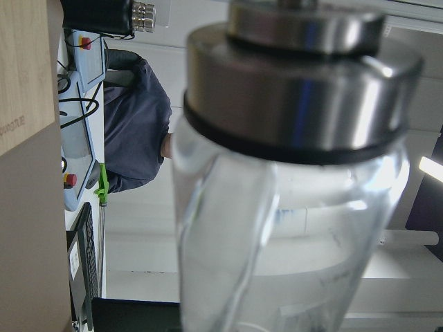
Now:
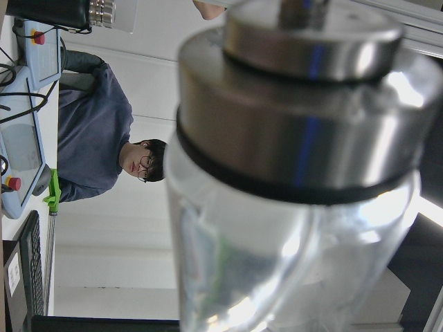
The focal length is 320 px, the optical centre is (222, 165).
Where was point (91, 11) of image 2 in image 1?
[133, 18]
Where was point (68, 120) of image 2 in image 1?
[112, 115]
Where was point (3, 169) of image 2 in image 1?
[62, 167]
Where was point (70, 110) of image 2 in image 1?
[114, 106]
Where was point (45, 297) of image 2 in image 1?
[99, 280]
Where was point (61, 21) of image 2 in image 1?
[106, 29]
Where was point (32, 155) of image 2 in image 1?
[84, 153]
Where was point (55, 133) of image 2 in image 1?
[102, 130]
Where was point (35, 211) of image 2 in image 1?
[88, 203]
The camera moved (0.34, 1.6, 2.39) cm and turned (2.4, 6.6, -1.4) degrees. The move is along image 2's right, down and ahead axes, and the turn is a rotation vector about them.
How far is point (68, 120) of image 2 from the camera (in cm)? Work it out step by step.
Same point in image 1: (112, 115)
Lens distortion: small
Without the rotation = (112, 115) rotated by (-2.4, -6.6, 1.4) degrees = (71, 123)
Disparity in x = 71 - 68 = 3 px, too small to triangulate
Depth ≈ 129.8 cm
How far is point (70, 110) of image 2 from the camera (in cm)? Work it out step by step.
Same point in image 1: (114, 106)
Lens distortion: small
Without the rotation = (114, 106) rotated by (-2.4, -6.6, 1.4) degrees = (73, 114)
Disparity in y = 114 - 110 = 4 px, too small to triangulate
Depth ≈ 130.9 cm
